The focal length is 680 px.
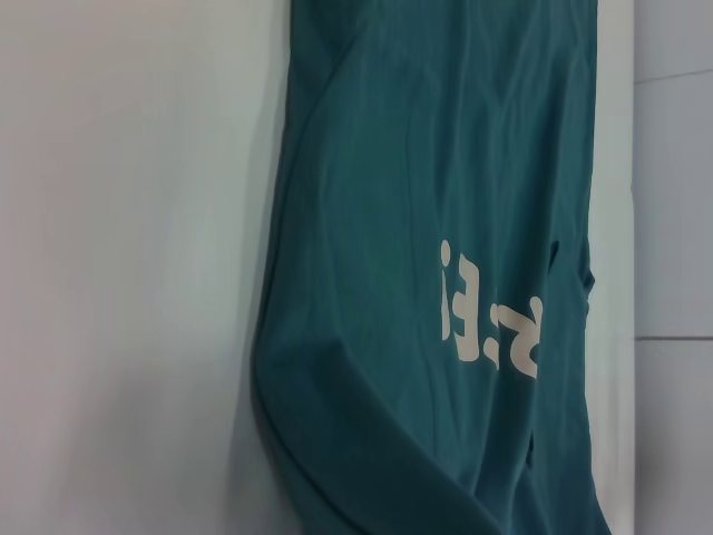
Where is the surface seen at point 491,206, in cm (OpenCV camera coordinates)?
(8.1, -3.7, 38.7)

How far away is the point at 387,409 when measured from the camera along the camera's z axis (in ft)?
0.694

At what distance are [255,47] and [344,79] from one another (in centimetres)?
3.5

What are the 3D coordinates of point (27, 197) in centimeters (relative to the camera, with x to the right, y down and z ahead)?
(-6.7, -1.6, 14.2)

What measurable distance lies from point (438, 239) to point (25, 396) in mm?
211

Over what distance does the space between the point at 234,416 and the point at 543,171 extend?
344mm

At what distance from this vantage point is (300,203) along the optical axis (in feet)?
0.705

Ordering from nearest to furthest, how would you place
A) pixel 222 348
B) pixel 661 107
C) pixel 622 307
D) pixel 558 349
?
1. pixel 222 348
2. pixel 558 349
3. pixel 622 307
4. pixel 661 107

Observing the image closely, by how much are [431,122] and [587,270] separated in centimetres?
33.9

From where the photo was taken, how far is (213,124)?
0.193 m

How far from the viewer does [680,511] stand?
33.94 inches

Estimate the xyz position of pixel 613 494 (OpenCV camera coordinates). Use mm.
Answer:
(283, 238, 735)

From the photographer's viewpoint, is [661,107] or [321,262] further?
[661,107]

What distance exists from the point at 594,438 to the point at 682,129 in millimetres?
545

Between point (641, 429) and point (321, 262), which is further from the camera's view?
point (641, 429)

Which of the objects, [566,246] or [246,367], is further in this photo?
[566,246]

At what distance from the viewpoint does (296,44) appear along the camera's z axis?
0.231 m

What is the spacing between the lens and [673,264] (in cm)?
93.9

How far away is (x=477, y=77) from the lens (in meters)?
0.381

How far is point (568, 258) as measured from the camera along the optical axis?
54.5 centimetres

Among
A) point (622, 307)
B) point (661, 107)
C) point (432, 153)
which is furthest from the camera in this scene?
point (661, 107)

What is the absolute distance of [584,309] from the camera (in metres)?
0.544

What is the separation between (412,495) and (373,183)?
0.116 m
